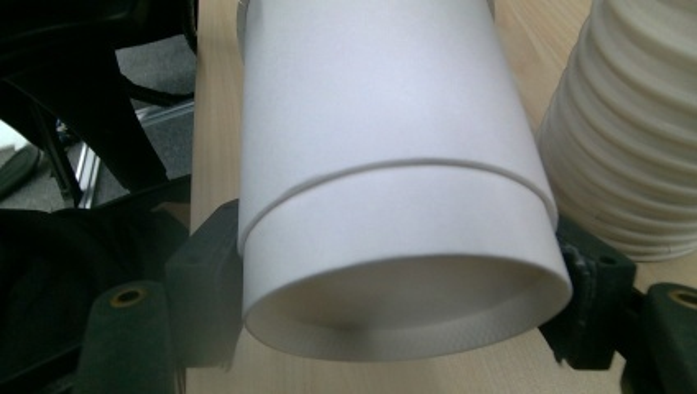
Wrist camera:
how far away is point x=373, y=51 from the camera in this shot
Roughly 6.0 cm.
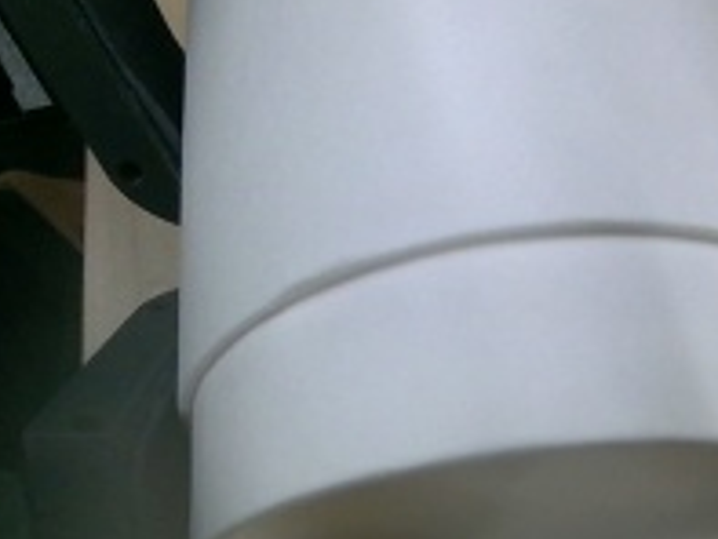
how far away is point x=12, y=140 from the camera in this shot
Roughly 42.5 cm.
